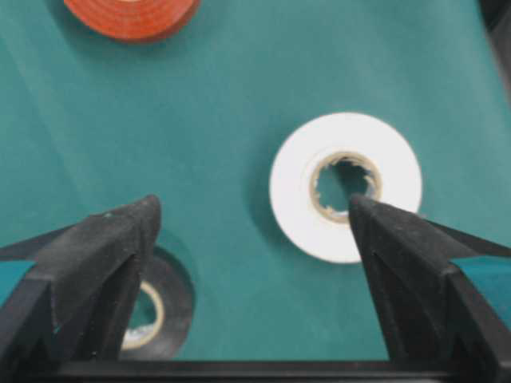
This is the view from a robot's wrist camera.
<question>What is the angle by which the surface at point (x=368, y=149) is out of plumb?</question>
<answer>85 degrees</answer>
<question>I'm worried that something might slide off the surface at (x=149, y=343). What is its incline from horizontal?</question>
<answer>2 degrees</answer>
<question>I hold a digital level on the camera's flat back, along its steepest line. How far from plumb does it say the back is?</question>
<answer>85 degrees</answer>
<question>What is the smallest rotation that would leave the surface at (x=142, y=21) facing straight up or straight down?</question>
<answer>1 degree</answer>
